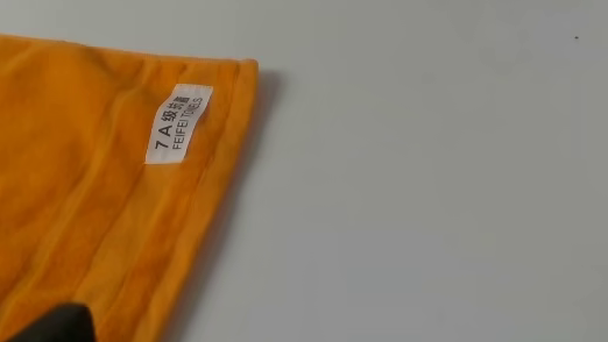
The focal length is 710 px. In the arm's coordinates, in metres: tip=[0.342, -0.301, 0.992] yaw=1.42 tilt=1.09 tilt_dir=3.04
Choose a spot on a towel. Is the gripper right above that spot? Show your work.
Towel: at (68, 186)
Going straight down, the gripper lands: below the picture
Offset right in the picture ≈ -0.199 m
Offset up in the picture ≈ 0.226 m
Picture right, in the arm's axes = (cos(yaw), sin(yaw)) = (cos(1.42), sin(1.42)) = (0.150, 0.989)
Picture up, in the arm's axes = (-sin(yaw), cos(yaw)) = (-0.989, 0.150)
Move = offset right * picture right + offset up * picture up = -0.199 * (0.150, 0.989) + 0.226 * (-0.989, 0.150) = (-0.253, -0.163) m
Goal = tip + move = (0.342, -0.301) + (-0.253, -0.163) = (0.089, -0.464) m
Distance to move = sqrt((-0.253)^2 + (-0.163)^2) = 0.301 m
Lined up (within 0.02 m)? 0.301 >= 0.02, so no
